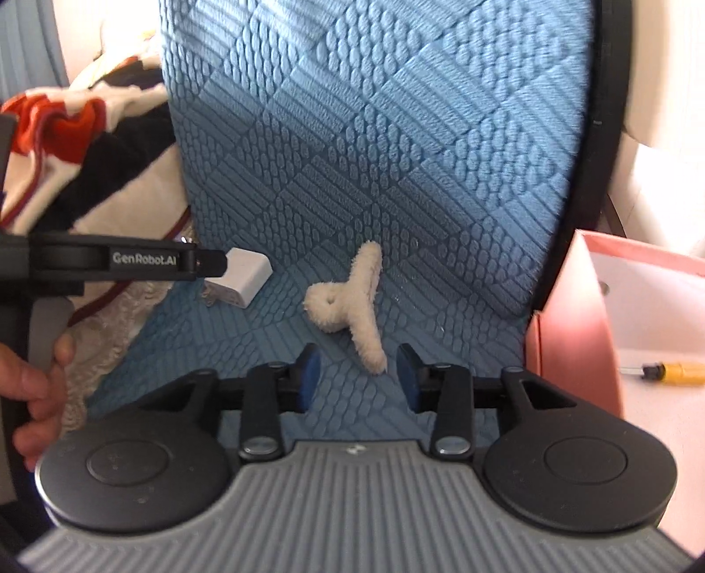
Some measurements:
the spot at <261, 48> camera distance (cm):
20.2
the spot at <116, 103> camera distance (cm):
23.5
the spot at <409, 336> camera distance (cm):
26.8
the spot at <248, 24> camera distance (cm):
19.0
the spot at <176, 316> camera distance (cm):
29.3
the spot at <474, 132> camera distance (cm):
19.1
